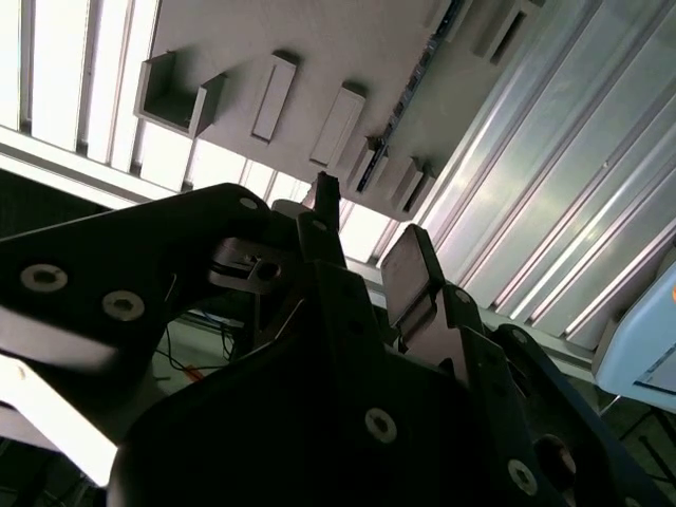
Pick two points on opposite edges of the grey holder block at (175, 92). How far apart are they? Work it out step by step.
Actual size ~ 4.7 cm
Edges: (139, 78), (216, 108)
Size in the image = sqrt((216 - 139)**2 + (108 - 78)**2) = 83 px
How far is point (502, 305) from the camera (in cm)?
36.9
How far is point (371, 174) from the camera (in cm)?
28.0
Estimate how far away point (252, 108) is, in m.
0.272
